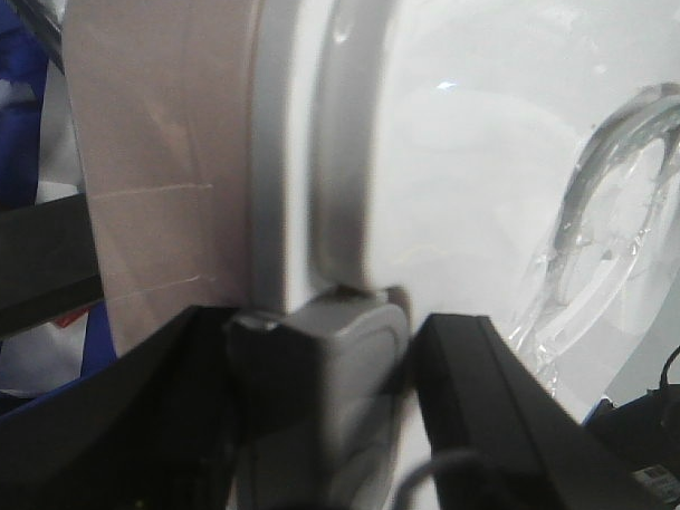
Looking through the camera, the spot at pixel (268, 136) is about 3 inches away.
Weighing the spot at pixel (613, 282) against the spot at pixel (463, 357) for camera distance, the nearer is the spot at pixel (463, 357).
The scene depth at the spot at pixel (194, 409) is 3 inches.
The spot at pixel (401, 19) and the spot at pixel (654, 76) differ in depth, and the closer of them is the spot at pixel (401, 19).
A straight line from the spot at pixel (613, 282) to the spot at pixel (479, 364) would be 7 inches long.
